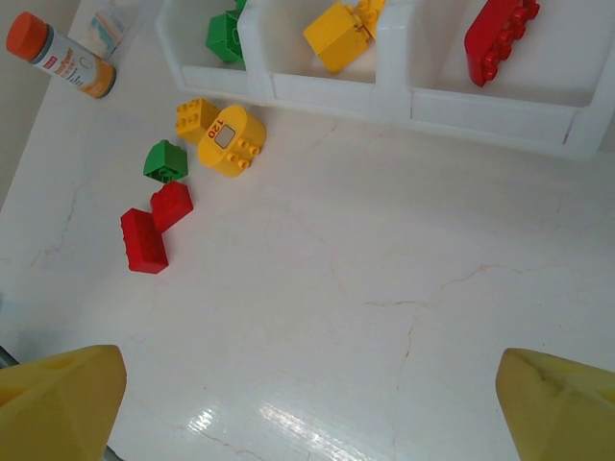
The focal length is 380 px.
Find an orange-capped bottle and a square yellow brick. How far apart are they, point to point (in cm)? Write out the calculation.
Orange-capped bottle: pixel (33, 40), depth: about 42.6 cm
Square yellow brick: pixel (338, 37), depth: about 29.8 cm
Offset across the image: about 34.2 cm
Depth offset = 42.6 - 29.8 = 12.8 cm
Total distance = sqrt(offset across the image^2 + depth offset^2) = sqrt(34.2^2 + 12.8^2) = 36.5 cm
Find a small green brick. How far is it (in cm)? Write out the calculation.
Position in the image: (165, 167)
Opposite edges: (148, 155), (188, 171)
Apparent size = sqrt((188 - 148)^2 + (171 - 155)^2) = 43 px
Actual size: about 4.2 cm
Depth = focal length * actual size / apparent size = 380 * 4.2 / 43 = 37.1 cm
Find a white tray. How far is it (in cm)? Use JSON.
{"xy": [548, 105], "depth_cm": 21.0}
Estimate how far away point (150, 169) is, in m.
0.378
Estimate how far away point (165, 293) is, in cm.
37.6
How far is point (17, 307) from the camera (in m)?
0.508
